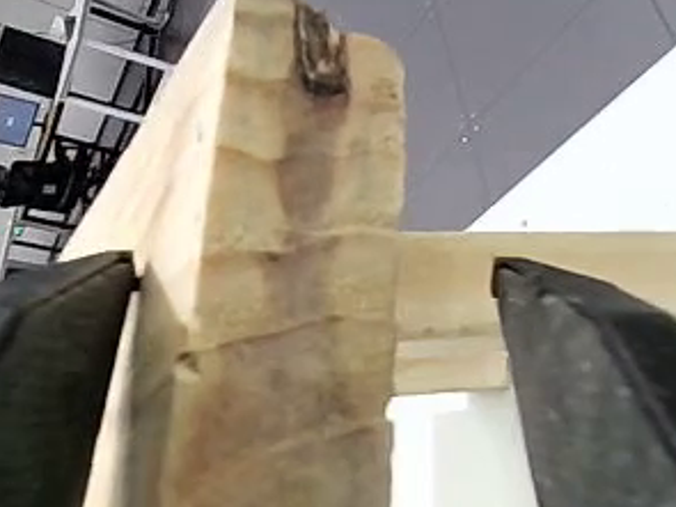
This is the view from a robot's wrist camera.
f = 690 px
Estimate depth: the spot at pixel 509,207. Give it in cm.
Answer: The camera is 36.8 cm from the spot at pixel 509,207.
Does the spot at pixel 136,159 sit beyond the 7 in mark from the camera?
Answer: No
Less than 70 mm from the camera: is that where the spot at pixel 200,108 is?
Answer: No
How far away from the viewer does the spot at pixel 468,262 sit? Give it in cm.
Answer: Its depth is about 11.8 cm.
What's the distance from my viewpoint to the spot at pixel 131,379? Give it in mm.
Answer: 91 mm from the camera.
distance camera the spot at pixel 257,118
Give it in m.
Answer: Maybe 0.092 m.
